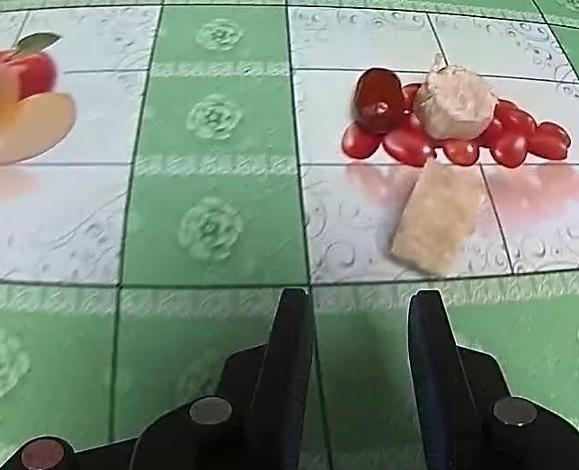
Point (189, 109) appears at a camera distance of twenty-one centimetres.
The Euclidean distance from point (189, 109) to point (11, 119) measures seven centimetres.
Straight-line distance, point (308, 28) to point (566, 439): twenty-one centimetres.
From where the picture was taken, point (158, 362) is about fifteen centimetres away.
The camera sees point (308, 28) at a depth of twenty-four centimetres.
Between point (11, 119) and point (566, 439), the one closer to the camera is point (566, 439).
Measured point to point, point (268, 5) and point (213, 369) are seventeen centimetres apart.
